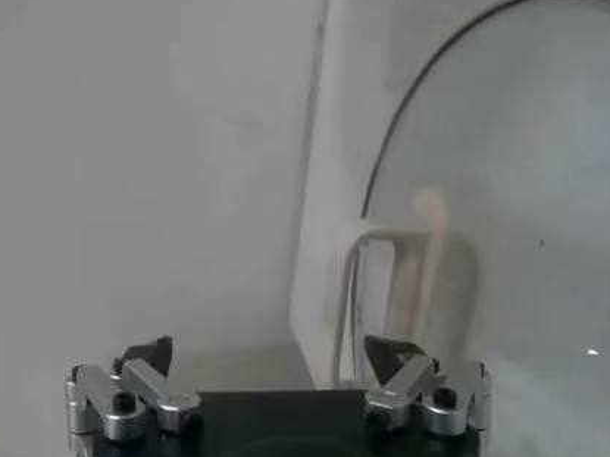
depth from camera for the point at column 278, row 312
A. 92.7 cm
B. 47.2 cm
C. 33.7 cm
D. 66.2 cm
D
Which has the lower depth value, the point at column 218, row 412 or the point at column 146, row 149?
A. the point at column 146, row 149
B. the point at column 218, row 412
B
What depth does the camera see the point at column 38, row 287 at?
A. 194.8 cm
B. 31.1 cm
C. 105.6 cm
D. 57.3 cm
D
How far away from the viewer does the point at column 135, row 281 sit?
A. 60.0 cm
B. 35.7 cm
A
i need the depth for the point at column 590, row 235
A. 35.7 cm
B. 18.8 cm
B
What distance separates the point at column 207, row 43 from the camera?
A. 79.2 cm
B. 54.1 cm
B
